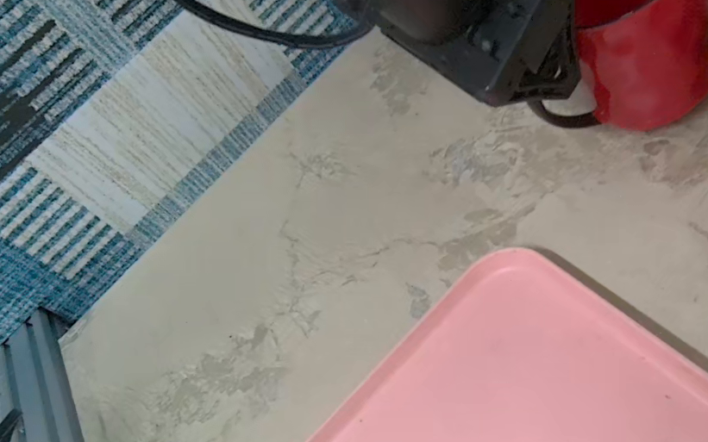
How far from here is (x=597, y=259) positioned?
321 mm

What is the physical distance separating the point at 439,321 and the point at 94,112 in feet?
1.452

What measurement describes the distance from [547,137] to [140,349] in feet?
1.235

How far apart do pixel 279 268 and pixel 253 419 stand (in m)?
0.124

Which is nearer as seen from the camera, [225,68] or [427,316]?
[427,316]

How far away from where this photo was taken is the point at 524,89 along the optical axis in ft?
0.969

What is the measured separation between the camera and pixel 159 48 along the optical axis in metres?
0.656

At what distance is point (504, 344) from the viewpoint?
320 mm

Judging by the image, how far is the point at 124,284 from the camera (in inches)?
24.36

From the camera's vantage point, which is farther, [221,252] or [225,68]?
[225,68]

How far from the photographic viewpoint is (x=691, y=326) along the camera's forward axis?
10.39 inches

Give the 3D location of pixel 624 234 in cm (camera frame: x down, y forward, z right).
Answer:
(0.7, 31.9, 15.8)

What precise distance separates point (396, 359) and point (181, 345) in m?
0.224

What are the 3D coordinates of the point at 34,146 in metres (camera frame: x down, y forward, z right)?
(-0.057, 0.640, -0.290)

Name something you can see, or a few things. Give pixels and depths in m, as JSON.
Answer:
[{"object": "red mug", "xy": [646, 9], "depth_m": 0.277}]

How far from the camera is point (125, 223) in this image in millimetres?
699

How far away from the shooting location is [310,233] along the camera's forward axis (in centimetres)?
49.6

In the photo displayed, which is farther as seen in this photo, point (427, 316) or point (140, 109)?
point (140, 109)
